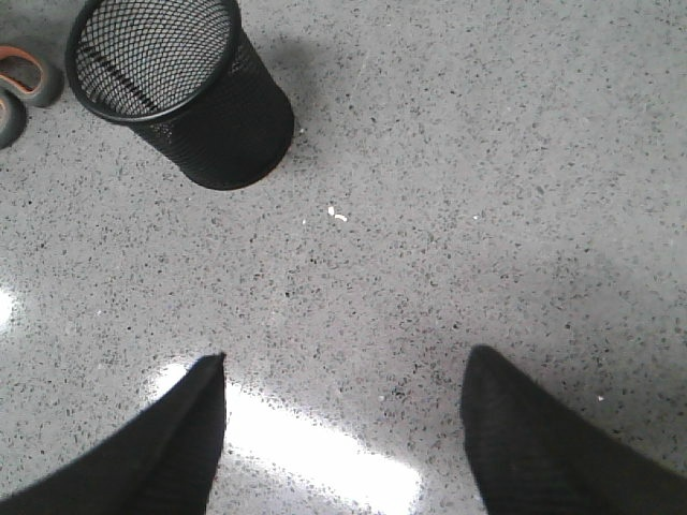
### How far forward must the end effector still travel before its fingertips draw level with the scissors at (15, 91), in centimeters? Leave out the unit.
30.1

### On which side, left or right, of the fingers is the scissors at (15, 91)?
left

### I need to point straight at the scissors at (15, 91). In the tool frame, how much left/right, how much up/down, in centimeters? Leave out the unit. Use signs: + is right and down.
(-23.5, -4.1)

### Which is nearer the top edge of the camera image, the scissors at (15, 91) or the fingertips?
the scissors at (15, 91)

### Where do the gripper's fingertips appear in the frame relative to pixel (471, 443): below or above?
above

